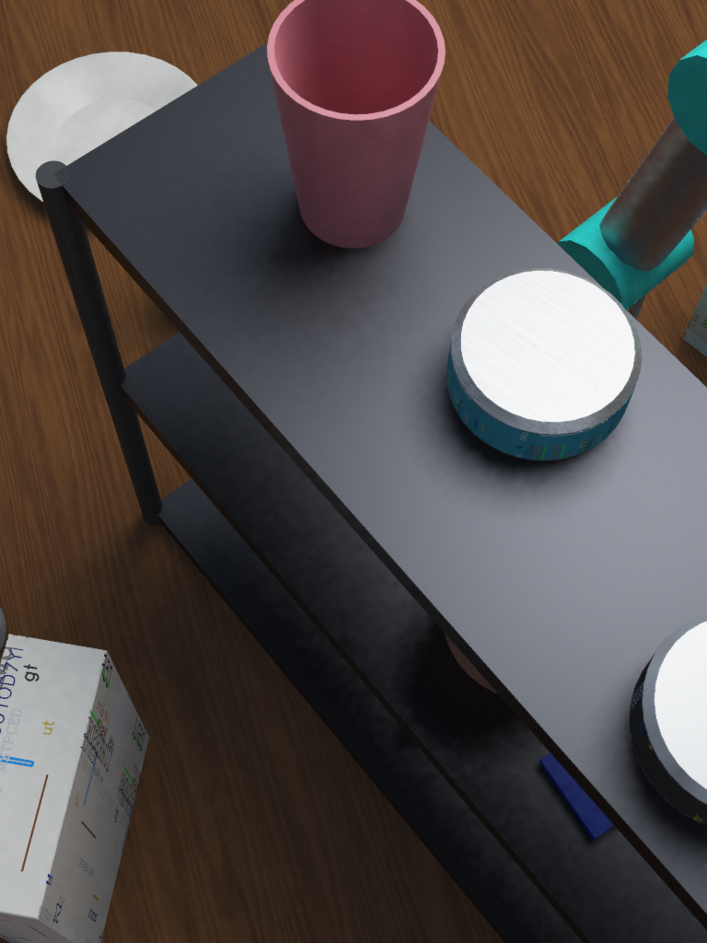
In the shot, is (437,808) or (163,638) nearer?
(437,808)

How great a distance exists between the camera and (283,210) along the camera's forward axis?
0.682m

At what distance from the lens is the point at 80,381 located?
3.712 ft

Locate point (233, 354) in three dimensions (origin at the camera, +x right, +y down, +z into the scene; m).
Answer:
(-0.056, -0.055, 0.648)

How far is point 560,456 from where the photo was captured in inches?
24.37

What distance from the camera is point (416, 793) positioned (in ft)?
3.208

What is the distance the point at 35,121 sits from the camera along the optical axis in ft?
4.023

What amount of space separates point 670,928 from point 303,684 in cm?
35.0

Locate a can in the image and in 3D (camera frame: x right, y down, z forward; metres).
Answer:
(542, 364), at (0.083, -0.047, 0.608)

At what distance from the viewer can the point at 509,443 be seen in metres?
0.613

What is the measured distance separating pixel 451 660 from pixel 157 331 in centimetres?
47.1

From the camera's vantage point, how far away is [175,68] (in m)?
1.244

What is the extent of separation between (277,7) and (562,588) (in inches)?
34.23

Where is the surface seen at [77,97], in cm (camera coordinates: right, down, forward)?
(-24.8, -33.7, 124.4)

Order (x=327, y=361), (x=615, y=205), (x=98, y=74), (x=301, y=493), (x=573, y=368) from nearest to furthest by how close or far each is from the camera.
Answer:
(x=573, y=368) → (x=327, y=361) → (x=301, y=493) → (x=615, y=205) → (x=98, y=74)

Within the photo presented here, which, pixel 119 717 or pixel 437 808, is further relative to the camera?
pixel 437 808

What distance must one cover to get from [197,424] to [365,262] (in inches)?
9.13

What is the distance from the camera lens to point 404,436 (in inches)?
24.84
